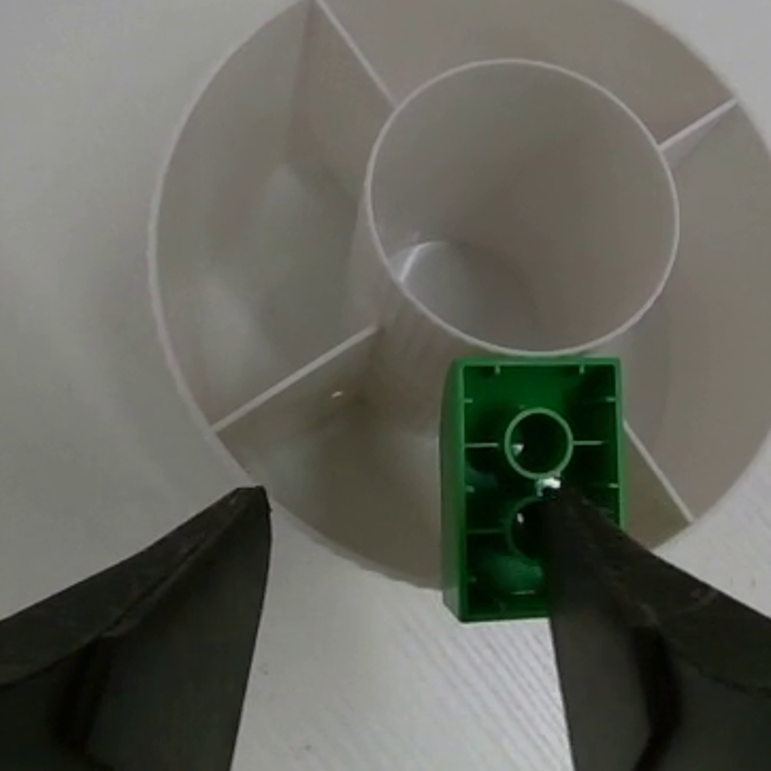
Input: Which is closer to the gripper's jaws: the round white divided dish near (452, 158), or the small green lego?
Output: the small green lego
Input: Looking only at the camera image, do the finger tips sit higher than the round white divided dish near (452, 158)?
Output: no
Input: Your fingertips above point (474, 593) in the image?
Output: yes
